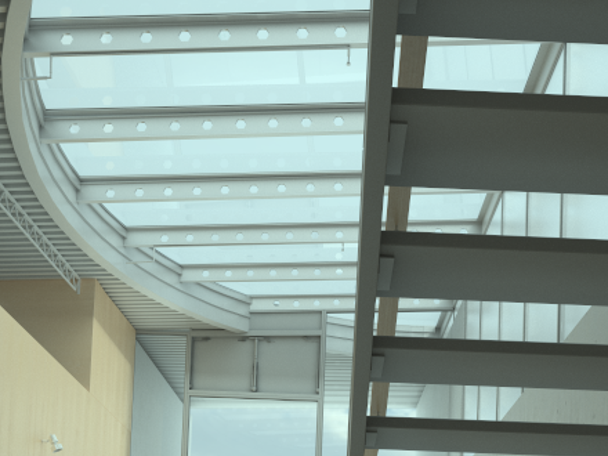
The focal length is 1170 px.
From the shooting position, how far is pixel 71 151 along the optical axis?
12.3 meters

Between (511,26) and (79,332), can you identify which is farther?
(79,332)

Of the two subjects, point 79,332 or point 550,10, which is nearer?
point 550,10

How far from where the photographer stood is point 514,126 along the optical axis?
112 inches

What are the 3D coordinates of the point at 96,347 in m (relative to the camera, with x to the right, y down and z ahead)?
(-2.61, 1.48, 14.98)

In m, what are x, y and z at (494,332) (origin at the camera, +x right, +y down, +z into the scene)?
(2.07, 1.10, 12.92)

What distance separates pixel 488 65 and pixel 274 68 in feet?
5.98

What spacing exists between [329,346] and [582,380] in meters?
13.9

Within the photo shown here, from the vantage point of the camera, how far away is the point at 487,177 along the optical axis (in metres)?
3.14

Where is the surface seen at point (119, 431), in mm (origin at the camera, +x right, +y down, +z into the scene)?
(-2597, 2791, 16439)

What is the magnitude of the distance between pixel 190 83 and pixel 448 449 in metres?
6.98

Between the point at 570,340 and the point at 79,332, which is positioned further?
the point at 79,332

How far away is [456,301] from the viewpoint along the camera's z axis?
1747 centimetres

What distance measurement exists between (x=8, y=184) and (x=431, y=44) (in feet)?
14.6

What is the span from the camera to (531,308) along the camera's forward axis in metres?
10.4

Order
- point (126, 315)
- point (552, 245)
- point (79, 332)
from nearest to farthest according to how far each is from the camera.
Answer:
point (552, 245)
point (79, 332)
point (126, 315)

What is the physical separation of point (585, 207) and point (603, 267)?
523 centimetres

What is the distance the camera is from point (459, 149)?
2.99 m

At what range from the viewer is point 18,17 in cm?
857

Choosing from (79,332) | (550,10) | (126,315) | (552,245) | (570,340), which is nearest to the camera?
(550,10)

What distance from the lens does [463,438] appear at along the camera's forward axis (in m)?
4.14

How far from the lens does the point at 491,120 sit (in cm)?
283

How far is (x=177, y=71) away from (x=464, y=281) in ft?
24.7
